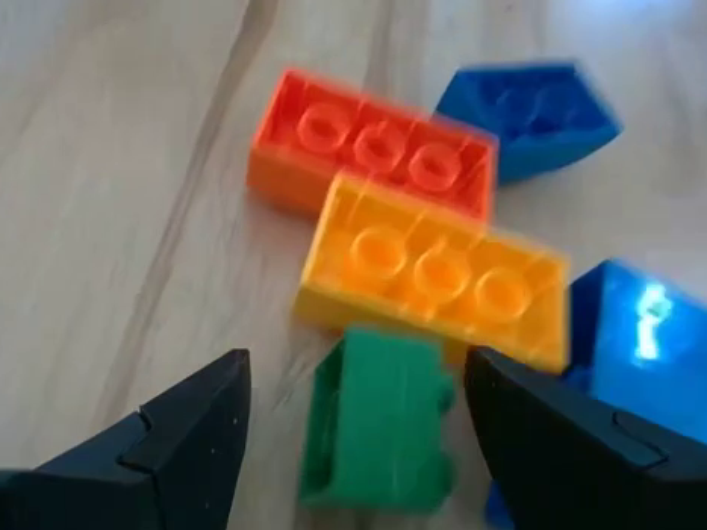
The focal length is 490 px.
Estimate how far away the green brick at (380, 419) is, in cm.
8.6
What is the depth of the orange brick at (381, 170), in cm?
12.5
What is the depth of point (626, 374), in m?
0.103
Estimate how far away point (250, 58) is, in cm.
16.3
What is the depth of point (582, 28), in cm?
21.3
